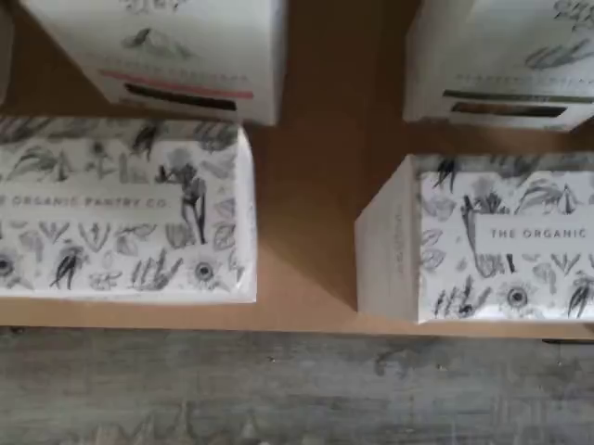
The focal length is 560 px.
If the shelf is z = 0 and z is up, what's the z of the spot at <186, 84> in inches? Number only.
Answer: 2.4
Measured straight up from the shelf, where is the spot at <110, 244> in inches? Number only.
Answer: 7.3
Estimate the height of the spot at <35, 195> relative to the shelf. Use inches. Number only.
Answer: 7.3
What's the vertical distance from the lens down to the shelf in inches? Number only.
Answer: 15.2
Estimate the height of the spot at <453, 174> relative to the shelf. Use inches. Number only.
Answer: 7.3
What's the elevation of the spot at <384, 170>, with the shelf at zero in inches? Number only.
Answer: 0.0
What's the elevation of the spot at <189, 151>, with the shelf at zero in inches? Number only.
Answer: 7.4
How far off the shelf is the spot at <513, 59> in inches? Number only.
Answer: 4.2
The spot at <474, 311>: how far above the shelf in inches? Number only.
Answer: 7.2
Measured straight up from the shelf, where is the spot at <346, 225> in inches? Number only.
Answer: 0.0
